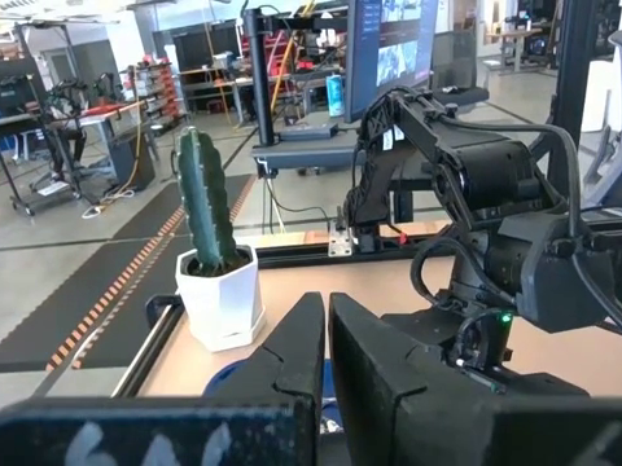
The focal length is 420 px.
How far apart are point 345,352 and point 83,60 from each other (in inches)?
267.90

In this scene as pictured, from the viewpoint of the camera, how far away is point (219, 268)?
26.72 inches

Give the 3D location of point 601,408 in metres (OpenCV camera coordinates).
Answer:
(0.024, 0.015, 0.036)

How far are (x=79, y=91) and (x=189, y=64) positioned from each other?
5.533 ft

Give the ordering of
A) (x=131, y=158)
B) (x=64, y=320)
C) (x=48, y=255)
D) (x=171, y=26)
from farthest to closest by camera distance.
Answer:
1. (x=171, y=26)
2. (x=131, y=158)
3. (x=48, y=255)
4. (x=64, y=320)

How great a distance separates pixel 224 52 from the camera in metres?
6.214

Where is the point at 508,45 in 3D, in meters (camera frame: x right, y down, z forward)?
(2.734, -2.604, 5.979)

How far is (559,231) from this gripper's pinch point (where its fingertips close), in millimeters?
255

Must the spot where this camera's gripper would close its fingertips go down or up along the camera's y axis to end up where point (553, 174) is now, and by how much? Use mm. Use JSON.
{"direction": "up", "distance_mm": 133}

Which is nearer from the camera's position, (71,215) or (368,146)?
(368,146)

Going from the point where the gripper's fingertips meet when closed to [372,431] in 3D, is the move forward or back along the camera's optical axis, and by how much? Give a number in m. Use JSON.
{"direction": "back", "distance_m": 0.042}

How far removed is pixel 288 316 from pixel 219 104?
22.868 feet

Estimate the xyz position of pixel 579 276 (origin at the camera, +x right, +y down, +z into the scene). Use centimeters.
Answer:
(18.2, 3.0, 29.3)

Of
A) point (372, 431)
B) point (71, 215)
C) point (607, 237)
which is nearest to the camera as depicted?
point (372, 431)

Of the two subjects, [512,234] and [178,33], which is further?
[178,33]

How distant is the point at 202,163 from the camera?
593 mm

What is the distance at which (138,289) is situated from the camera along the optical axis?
2.787 meters

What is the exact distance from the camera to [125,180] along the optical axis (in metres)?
4.996

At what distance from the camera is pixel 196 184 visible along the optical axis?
60.3 cm

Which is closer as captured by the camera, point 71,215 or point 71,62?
point 71,215

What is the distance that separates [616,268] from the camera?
880 millimetres

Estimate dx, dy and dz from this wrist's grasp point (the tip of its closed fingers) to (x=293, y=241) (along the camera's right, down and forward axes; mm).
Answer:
(-50, 1, 936)

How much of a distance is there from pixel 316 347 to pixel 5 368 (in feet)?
9.147

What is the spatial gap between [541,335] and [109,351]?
2175 millimetres

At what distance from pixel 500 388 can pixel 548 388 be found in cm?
3.4

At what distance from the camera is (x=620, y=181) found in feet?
5.957

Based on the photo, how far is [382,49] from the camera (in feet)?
4.103
